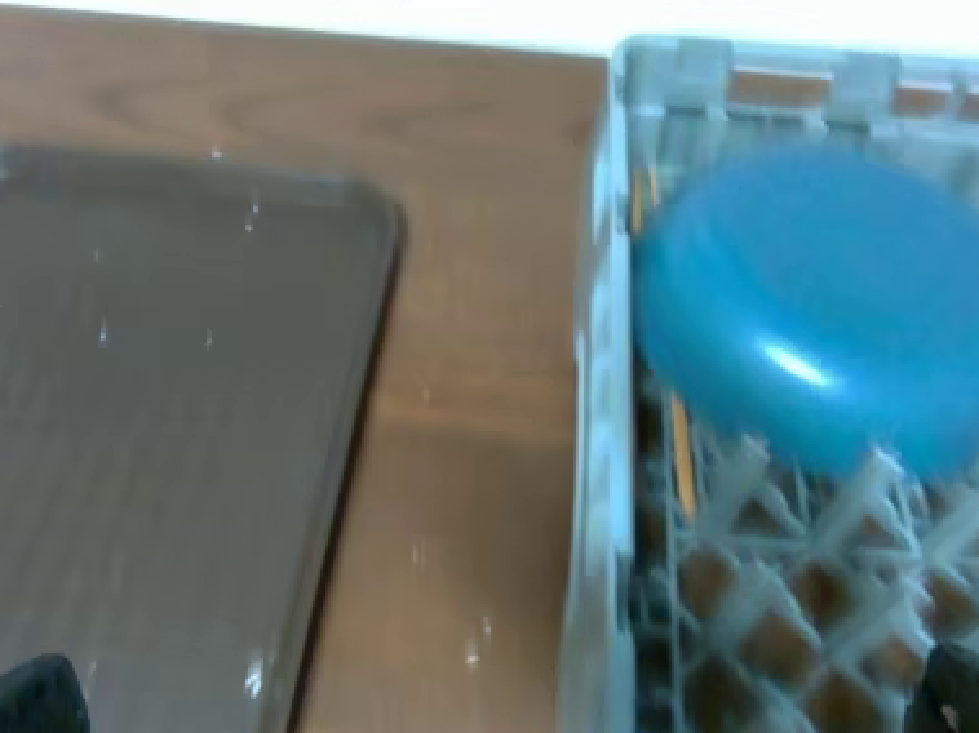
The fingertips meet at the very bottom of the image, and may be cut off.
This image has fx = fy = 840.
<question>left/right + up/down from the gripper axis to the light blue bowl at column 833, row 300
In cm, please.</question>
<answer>You'd move 14.7 cm right and 3.2 cm down.</answer>
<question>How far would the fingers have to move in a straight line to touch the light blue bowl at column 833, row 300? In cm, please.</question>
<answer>It's 31.3 cm.</answer>
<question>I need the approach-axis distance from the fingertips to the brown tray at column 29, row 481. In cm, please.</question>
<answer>28.7 cm.</answer>
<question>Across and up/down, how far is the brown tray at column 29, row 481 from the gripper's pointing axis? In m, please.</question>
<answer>Go 0.226 m left and 0.128 m down.</answer>
